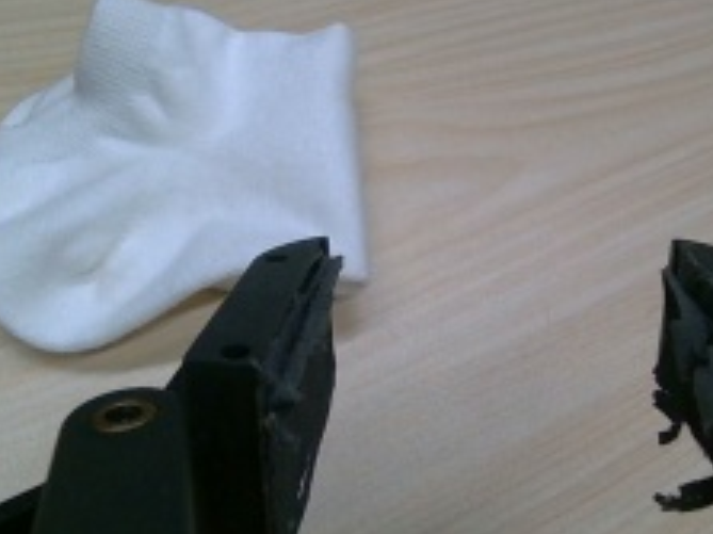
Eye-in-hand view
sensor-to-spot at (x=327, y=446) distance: 15 centimeters.
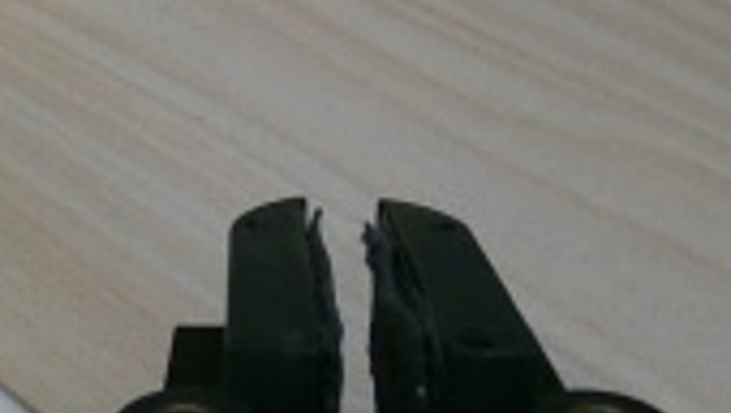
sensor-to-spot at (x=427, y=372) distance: 7 centimeters.
